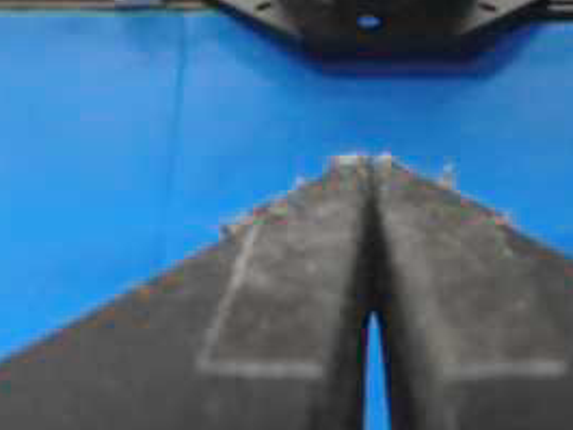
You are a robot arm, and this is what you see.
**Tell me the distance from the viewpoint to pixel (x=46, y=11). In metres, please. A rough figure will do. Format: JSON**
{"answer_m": 0.81}

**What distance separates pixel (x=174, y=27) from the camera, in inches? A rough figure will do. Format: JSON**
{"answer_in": 31}

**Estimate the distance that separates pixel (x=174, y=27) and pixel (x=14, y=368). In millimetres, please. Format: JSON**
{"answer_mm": 711}

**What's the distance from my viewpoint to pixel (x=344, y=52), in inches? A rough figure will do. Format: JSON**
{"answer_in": 29}

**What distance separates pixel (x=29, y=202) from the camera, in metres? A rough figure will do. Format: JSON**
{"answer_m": 0.65}

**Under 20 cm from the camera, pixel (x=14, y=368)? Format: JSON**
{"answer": true}

